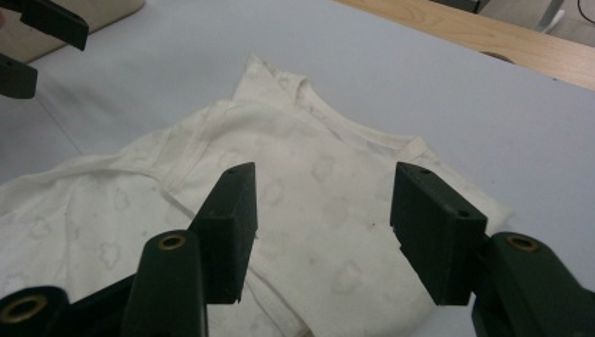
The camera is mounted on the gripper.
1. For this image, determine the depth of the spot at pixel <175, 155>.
21.6 cm
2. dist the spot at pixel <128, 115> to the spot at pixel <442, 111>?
25.9 cm
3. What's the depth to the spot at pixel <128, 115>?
26.7 cm
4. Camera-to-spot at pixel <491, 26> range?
33.9 cm
